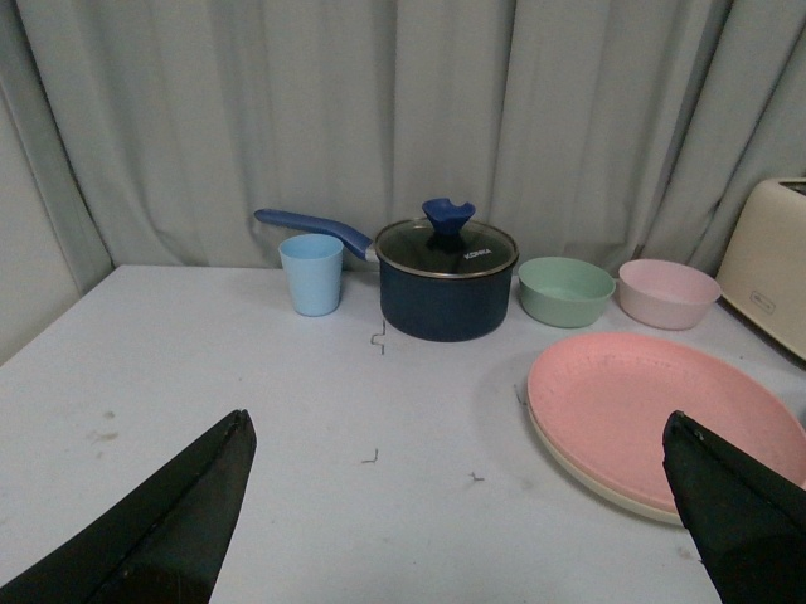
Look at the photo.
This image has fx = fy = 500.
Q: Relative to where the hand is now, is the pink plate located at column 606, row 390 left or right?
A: right
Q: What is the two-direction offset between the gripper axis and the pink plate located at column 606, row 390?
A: 0.194 m right, 0.250 m down
